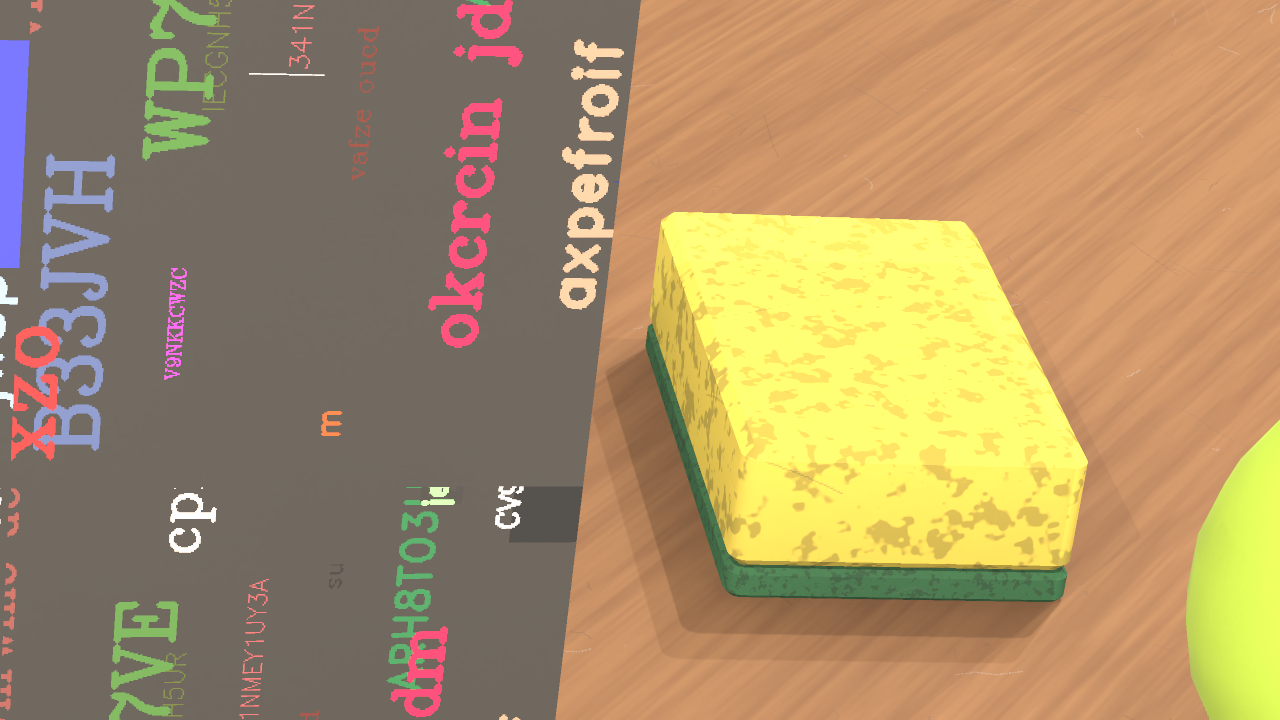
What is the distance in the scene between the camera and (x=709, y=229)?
0.767 m

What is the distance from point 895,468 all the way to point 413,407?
178mm

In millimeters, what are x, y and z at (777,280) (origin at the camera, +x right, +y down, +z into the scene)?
(25, -15, 751)

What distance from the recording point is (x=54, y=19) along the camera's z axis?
50.0 cm

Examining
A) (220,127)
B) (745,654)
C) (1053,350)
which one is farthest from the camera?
(1053,350)

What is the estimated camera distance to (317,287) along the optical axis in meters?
0.525

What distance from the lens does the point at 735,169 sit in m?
0.864

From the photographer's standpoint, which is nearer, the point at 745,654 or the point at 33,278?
the point at 33,278

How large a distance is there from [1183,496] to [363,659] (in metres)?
0.247

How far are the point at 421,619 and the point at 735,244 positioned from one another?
22.3 centimetres

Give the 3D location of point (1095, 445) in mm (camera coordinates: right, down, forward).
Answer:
(86, 16, 771)

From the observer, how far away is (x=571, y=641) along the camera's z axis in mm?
687

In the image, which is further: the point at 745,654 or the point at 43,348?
the point at 745,654

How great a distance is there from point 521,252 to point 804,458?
0.174 m

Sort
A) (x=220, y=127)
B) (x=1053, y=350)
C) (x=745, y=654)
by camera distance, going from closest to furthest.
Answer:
(x=220, y=127) < (x=745, y=654) < (x=1053, y=350)

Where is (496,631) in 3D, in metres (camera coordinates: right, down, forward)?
(-0.020, 0.037, 0.556)

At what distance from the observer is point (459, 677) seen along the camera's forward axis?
558 mm

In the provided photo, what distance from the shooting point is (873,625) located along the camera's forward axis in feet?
2.306

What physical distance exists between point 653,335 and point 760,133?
4.52 inches

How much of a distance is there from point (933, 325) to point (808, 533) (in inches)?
2.34

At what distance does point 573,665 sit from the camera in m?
0.681

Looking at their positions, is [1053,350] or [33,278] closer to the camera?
[33,278]

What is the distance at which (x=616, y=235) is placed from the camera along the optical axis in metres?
0.829
